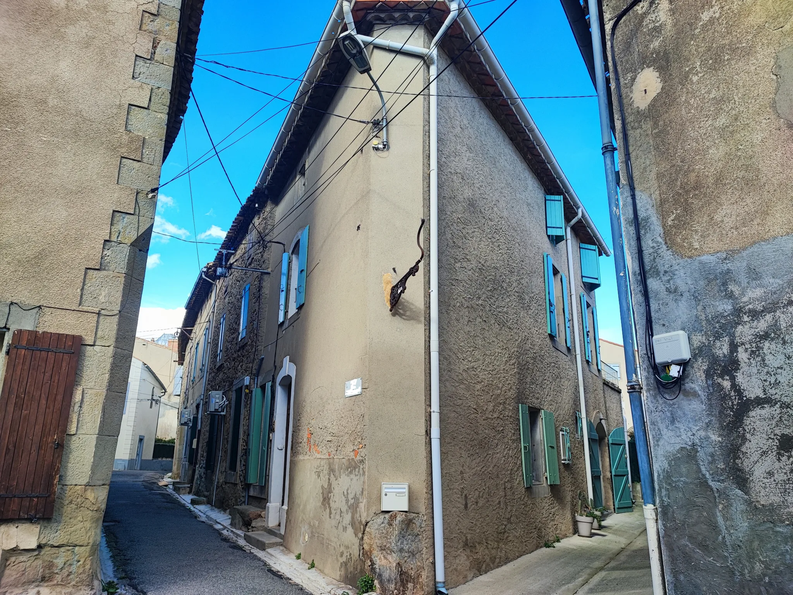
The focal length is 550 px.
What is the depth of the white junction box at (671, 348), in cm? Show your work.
Endpoints: (653, 350), (689, 345)
True size ≈ 23.2 cm
Apparent size = √((689 - 653)² + (350 - 345)²) = 36 px
Distance = focal length × true size / apparent size = 550 × 23.2 / 36 = 354.4 cm
